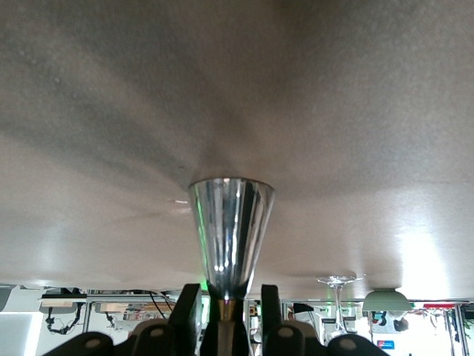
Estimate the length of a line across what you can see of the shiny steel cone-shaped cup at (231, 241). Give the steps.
True size: about 4.9 cm
Edge pixels: (231, 178), (231, 299)
Size in pixels = 299 - 178 = 121 px
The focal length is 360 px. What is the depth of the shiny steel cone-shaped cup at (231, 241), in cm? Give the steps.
Depth = focal length * true size / size in pixels = 360 * 4.9 / 121 = 14.6 cm
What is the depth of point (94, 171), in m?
0.143
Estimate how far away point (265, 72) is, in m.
0.083
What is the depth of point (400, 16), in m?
0.067
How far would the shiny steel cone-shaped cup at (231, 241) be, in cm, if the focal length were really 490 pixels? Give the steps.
Depth = focal length * true size / size in pixels = 490 * 4.9 / 121 = 19.8 cm
